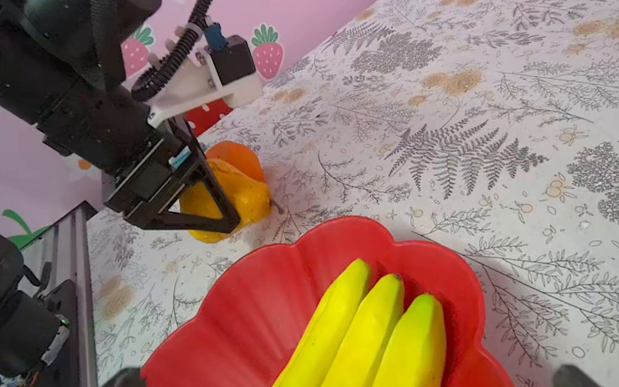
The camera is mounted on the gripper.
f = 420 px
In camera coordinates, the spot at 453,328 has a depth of 236mm.
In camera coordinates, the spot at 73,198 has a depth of 740mm.
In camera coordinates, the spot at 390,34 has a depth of 648mm.
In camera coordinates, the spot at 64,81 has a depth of 292mm.
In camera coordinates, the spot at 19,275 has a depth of 451mm.
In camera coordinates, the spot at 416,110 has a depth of 468mm.
